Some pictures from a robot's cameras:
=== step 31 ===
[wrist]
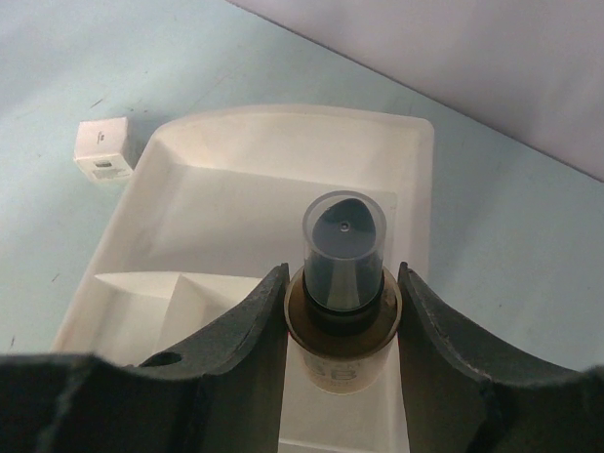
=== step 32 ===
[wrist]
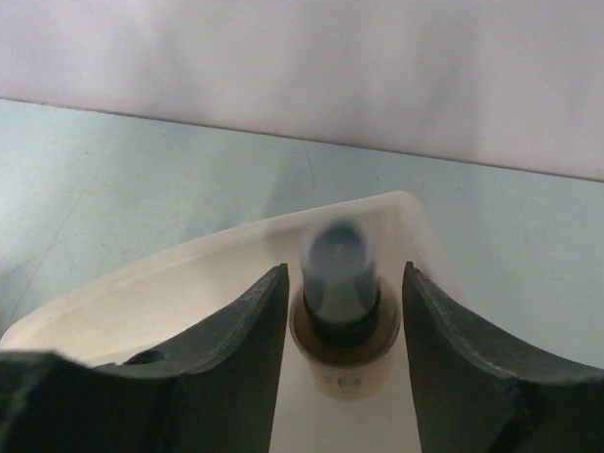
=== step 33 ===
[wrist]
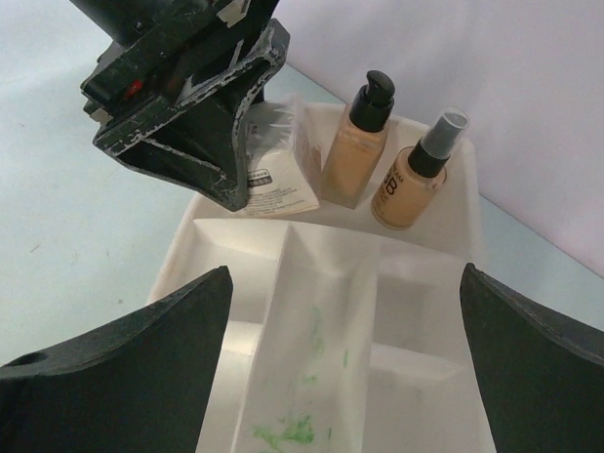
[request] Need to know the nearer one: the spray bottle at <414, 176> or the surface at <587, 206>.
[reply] spray bottle at <414, 176>
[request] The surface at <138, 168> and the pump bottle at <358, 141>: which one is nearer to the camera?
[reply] surface at <138, 168>
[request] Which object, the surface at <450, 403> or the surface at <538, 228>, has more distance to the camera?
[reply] surface at <538, 228>
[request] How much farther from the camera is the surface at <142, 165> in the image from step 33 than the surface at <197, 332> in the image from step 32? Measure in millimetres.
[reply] 122
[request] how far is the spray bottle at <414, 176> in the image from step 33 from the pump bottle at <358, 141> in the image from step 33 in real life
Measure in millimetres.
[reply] 44
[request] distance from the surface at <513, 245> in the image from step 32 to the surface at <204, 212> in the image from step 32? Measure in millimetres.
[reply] 350
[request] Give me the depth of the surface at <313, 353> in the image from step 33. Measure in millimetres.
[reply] 244
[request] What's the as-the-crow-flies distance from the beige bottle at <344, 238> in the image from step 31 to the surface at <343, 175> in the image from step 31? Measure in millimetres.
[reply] 176
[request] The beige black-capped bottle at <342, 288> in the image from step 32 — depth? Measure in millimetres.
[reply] 106
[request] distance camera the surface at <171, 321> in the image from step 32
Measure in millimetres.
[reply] 184
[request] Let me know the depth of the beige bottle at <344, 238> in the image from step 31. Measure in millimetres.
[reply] 93
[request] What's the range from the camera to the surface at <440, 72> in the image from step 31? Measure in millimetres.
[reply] 548
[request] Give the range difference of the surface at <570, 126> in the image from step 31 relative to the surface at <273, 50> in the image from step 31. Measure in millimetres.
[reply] -153
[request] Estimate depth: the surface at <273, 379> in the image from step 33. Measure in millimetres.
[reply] 232
